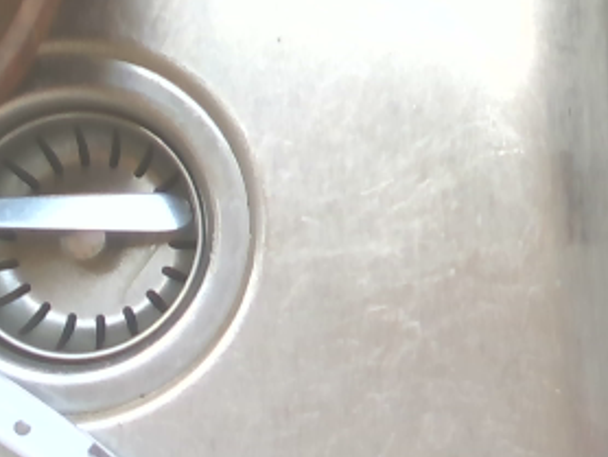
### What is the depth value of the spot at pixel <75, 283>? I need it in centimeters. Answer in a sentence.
The estimated depth of the spot at pixel <75, 283> from the camera is 41.7 centimetres.

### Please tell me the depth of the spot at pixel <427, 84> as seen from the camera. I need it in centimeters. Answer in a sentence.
The distance from the camera to the spot at pixel <427, 84> comes out to 40.3 centimetres.

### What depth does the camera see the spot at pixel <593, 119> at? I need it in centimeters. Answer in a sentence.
The range from the camera to the spot at pixel <593, 119> is 39.2 centimetres.

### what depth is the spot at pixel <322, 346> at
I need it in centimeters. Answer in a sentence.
The spot at pixel <322, 346> has a depth from the camera of 40.0 centimetres.

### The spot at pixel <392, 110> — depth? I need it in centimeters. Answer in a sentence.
In this image, the depth of the spot at pixel <392, 110> is roughly 40.3 centimetres.

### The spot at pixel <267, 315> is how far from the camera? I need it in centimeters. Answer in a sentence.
The spot at pixel <267, 315> lies at roughly 40.3 centimetres from the camera.

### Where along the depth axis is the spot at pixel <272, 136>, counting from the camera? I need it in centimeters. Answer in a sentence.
Relative to the camera, the spot at pixel <272, 136> sits at a depth of 40.7 centimetres.

